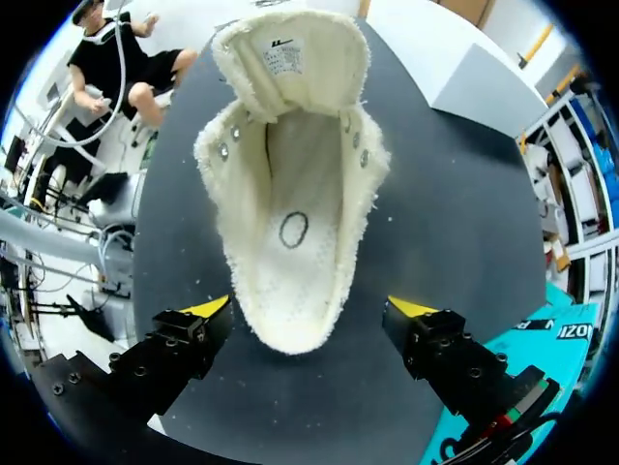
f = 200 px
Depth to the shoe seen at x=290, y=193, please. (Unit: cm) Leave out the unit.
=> 17.9
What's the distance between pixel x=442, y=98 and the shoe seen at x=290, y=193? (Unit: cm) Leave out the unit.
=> 26.5
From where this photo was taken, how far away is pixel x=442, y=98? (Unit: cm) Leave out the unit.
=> 20.7
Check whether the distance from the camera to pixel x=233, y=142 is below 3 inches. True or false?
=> False.
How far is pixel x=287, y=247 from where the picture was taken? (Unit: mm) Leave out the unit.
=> 167
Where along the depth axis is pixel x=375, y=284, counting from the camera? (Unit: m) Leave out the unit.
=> 0.172
